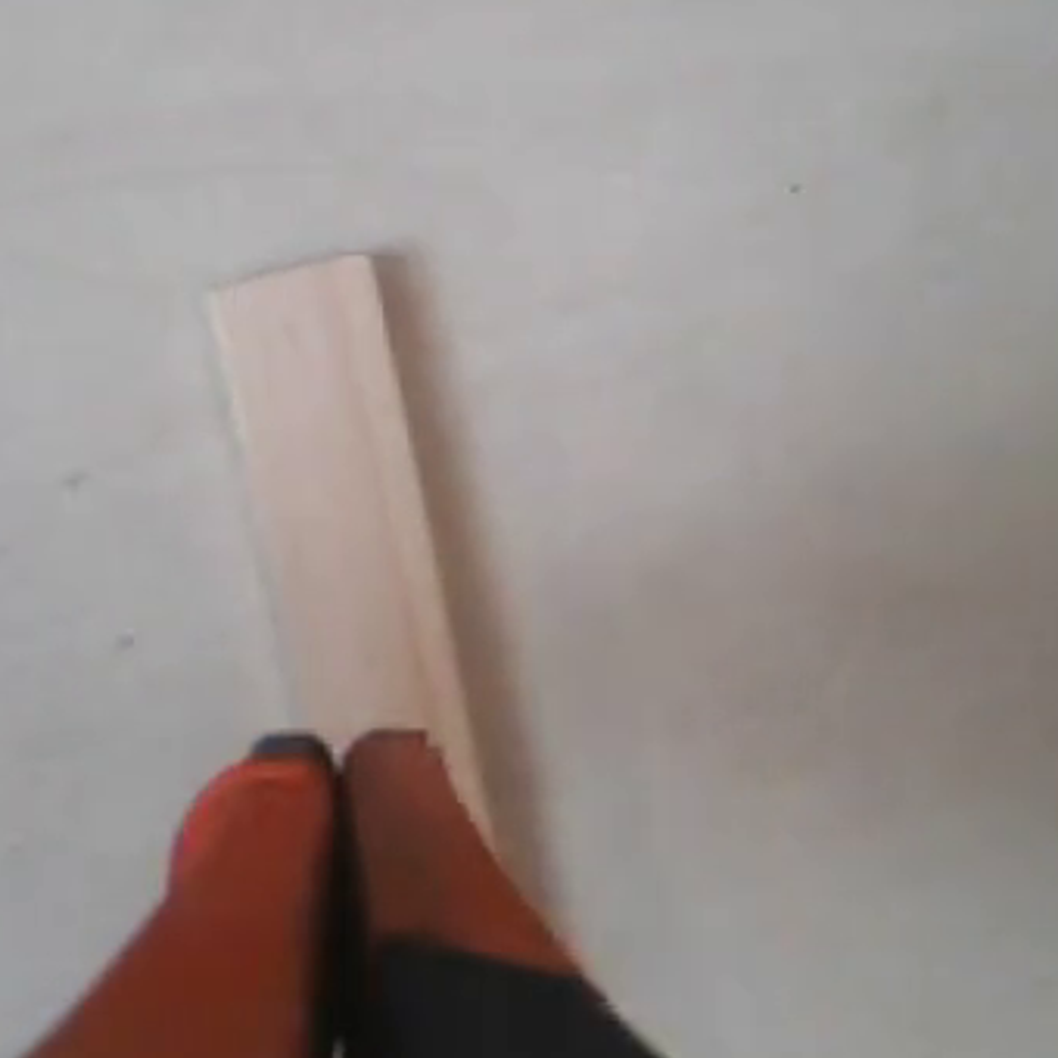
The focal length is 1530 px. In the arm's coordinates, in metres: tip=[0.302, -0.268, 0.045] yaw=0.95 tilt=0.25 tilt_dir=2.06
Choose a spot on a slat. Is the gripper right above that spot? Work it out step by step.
Slat: pixel (322, 424)
Spot straight below the gripper: (293, 670)
Offset right in the image ≈ 0.004 m
Offset up in the image ≈ 0.027 m
Image right, in the arm's axes = (cos(yaw), sin(yaw)) = (cos(0.95), sin(0.95)) = (0.582, 0.813)
Image up, in the arm's axes = (-sin(yaw), cos(yaw)) = (-0.813, 0.582)
Move = offset right × image right + offset up × image up = 0.004 × (0.582, 0.813) + 0.027 × (-0.813, 0.582) = (-0.020, 0.019) m
Target = tip + move = (0.302, -0.268) + (-0.020, 0.019) = (0.282, -0.249) m
Length of the move = √((-0.020)² + 0.019²) = 0.028 m
Lined up (within 0.02 m)? 0.028 ≥ 0.02, so no
